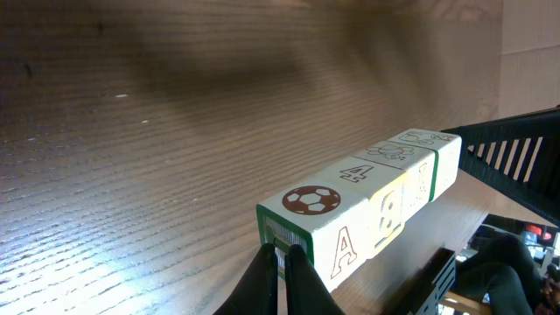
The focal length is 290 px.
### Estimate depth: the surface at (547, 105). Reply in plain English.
The camera sees the surface at (547, 105) at a depth of 638 millimeters.

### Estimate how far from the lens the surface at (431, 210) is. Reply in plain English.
The camera sees the surface at (431, 210) at a depth of 466 millimeters.

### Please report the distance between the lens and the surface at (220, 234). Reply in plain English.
The distance between the lens and the surface at (220, 234) is 203 millimeters.

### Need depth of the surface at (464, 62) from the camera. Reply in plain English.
The estimated depth of the surface at (464, 62) from the camera is 504 millimeters.

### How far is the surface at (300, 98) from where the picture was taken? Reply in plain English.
From the viewpoint of this photo, the surface at (300, 98) is 243 millimeters away.

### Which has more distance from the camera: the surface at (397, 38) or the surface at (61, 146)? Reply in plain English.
Depth comparison of the surface at (61, 146) and the surface at (397, 38): the farther is the surface at (397, 38).

